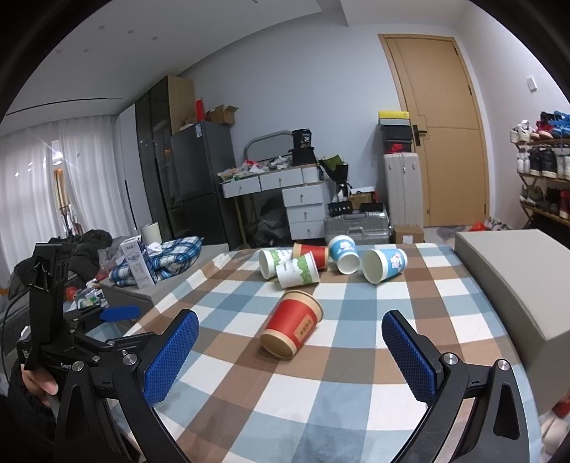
Query: Which one's nearer, the red cup @ (x=298, y=312) or the blue cup @ (x=343, y=253)?
Result: the red cup
Query: I'm about to grab the blue cup @ (x=343, y=253). How wide is it? Roughly is fine.
Result: 6 cm
Query: How far away from the viewer does the box @ (x=133, y=248) sit? Roughly is fine.
Result: 43 cm
